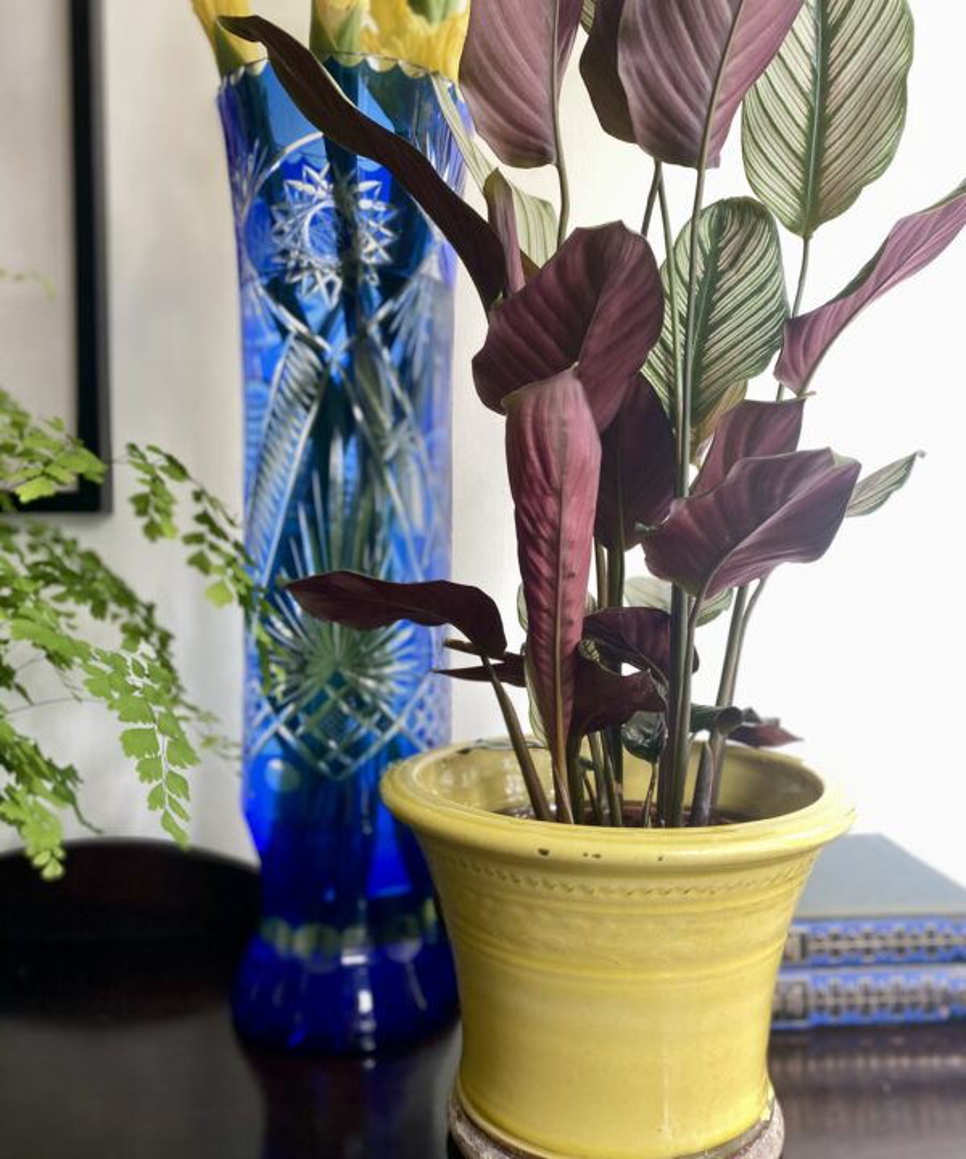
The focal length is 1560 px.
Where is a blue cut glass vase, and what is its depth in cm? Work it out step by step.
Pixel: (340, 512)
Endpoints: (332, 61), (340, 1043)
Apparent span = sqrt((340 - 332)**2 + (1043 - 61)**2) = 982 px
Real span ~ 42.5 cm
Distance = focal length * real span / apparent span = 1560 * 42.5 / 982 = 67.5 cm
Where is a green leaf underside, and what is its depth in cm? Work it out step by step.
Pixel: (725, 306)
Endpoints: (694, 428), (751, 198)
Apparent span = sqrt((751 - 694)**2 + (428 - 198)**2) = 237 px
Real span ~ 8.6 cm
Distance = focal length * real span / apparent span = 1560 * 8.6 / 237 = 56.6 cm
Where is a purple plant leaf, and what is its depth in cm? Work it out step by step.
Pixel: (553, 535)
Endpoints: (553, 380), (559, 776)
Apparent span = sqrt((559 - 553)**2 + (776 - 380)**2) = 396 px
Real span ~ 12.3 cm
Distance = focal length * real span / apparent span = 1560 * 12.3 / 396 = 48.5 cm
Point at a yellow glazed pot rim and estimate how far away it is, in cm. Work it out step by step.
Pixel: (610, 844)
Endpoints: (385, 802), (846, 828)
Apparent span = sqrt((846 - 385)**2 + (828 - 802)**2) = 462 px
Real span ~ 15.3 cm
Distance = focal length * real span / apparent span = 1560 * 15.3 / 462 = 51.7 cm
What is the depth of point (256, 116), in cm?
65.2
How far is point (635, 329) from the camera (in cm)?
49.6
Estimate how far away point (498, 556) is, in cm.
83.8
